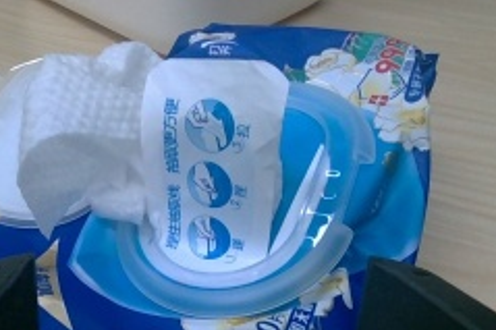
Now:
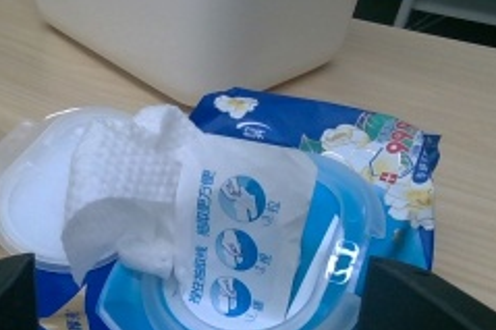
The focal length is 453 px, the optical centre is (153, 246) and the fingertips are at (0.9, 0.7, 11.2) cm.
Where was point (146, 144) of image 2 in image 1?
[106, 80]
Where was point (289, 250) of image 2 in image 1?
[264, 178]
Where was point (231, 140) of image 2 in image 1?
[195, 61]
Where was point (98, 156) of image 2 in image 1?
[51, 93]
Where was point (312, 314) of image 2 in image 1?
[297, 248]
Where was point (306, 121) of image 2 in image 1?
[288, 50]
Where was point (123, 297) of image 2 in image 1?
[97, 249]
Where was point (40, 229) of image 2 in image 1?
[6, 184]
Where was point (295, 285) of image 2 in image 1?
[278, 220]
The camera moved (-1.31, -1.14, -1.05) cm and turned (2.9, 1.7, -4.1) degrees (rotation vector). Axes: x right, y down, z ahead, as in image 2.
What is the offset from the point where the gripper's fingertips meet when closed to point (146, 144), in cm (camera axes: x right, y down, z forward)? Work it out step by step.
Match in image 1: (106, 80)
Lens distortion: small
Without the rotation = (106, 80) rotated by (-2.9, -1.7, 4.1) degrees = (104, 102)
Shift in x = 104 - 146 = -42 px
Pixels from centre = 104 - 153 = -49 px
Depth = (focal length × move right - pixels from centre × move ahead) / shift = (453 × (-1.31) - (-49) × (-1.05)) / (-42) = (-593.43 - 51.45) / (-42) = -644.88 / (-42) = 15.4 cm
Right of the camera = (x - centre x) × depth / focal length = (146 - 153) × 15.4 / 453 = -0.2 cm
Down from the camera = (y - centre y) × depth / focal length = (144 - 246) × 15.4 / 453 = -3.5 cm
From the fingertips = (right, down, depth) - fingertips = (-0.2, -3.5, 15.4) - (0.9, 0.7, 11.2) = (-1.1, -4.2, 4.2) cm
Between the fingers? no
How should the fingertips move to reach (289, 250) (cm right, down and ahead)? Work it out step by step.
Match in image 1: (264, 178)
Lens distortion: small
Without the rotation = (264, 178) rotated by (-2.9, -1.7, 4.1) degrees = (253, 209)
Shift in y = 209 - 250 = -41 px
Pixels from centre = 209 - 246 = -37 px
Depth = (focal length × move down - pixels from centre × move ahead) / shift = (453 × (-1.14) - (-37) × (-1.05)) / (-41) = (-516.42 - 38.85) / (-41) = -555.27 / (-41) = 13.5 cm
Right of the camera = (x - centre x) × depth / focal length = (289 - 153) × 13.5 / 453 = 4.1 cm
Down from the camera = (y - centre y) × depth / focal length = (250 - 246) × 13.5 / 453 = 0.1 cm
From the fingertips = (right, down, depth) - fingertips = (4.1, 0.1, 13.5) - (0.9, 0.7, 11.2) = (3.2, -0.6, 2.3) cm
Between the fingers? no
